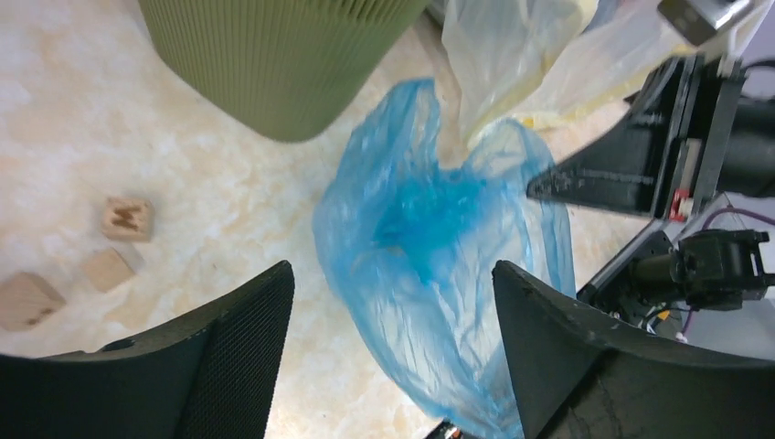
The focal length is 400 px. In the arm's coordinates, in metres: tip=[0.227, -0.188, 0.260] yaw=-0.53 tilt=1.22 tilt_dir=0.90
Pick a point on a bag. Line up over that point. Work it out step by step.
Bag: at (539, 73)
Going straight down, the gripper lands at: (296, 317)
Error right in the image ~ 0.180 m
Error up in the image ~ 0.213 m
Image right, in the arm's axes = (cos(yaw), sin(yaw)) = (cos(-0.53), sin(-0.53)) = (0.863, -0.506)
Image up, in the arm's axes = (-sin(yaw), cos(yaw)) = (0.506, 0.863)
Move = error right * image right + error up * image up = 0.180 * (0.863, -0.506) + 0.213 * (0.506, 0.863) = (0.263, 0.093) m
Target = tip + move = (0.227, -0.188) + (0.263, 0.093) = (0.490, -0.095) m
Distance to move = sqrt(0.263**2 + 0.093**2) = 0.279 m
Lined up before moving (within 0.02 m)? 0.279 >= 0.02, so no
